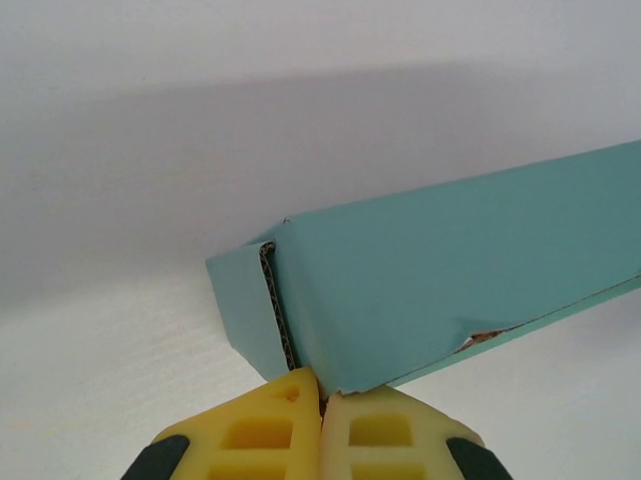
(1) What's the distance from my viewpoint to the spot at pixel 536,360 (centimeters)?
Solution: 24.9
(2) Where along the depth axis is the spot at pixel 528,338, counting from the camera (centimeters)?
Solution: 24.8
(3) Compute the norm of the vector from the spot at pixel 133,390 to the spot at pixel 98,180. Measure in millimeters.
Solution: 87
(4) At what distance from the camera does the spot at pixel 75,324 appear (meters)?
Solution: 0.163
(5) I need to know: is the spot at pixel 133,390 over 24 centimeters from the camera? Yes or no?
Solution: no
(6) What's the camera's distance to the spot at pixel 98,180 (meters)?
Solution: 0.169
